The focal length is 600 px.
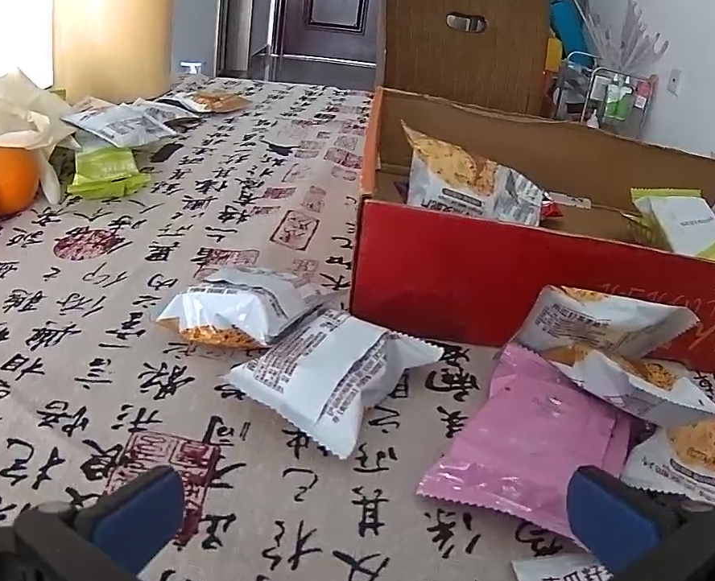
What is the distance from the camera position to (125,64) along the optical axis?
576 millimetres

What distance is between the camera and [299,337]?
0.809 feet

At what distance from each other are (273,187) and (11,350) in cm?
23.7

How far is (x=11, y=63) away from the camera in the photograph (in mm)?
2586

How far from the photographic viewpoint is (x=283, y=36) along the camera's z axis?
14.924ft

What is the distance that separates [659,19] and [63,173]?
2.236 m

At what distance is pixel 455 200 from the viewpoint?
0.319 m

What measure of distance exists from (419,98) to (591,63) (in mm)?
2401

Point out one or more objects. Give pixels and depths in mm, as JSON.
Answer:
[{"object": "pink packet", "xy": [527, 448], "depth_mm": 210}]

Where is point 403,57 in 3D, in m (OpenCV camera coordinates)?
(0.092, -0.480, 1.171)

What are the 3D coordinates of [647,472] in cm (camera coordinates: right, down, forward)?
(11.3, 7.0, 20.8)

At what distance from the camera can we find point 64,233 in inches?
13.74

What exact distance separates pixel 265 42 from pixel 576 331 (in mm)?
4646

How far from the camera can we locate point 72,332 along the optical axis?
0.881ft

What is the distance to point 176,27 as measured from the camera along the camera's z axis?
2587 mm

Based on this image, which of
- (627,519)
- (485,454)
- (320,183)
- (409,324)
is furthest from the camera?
(320,183)

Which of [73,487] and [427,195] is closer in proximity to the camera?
[73,487]

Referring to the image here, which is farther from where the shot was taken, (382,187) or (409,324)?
(382,187)
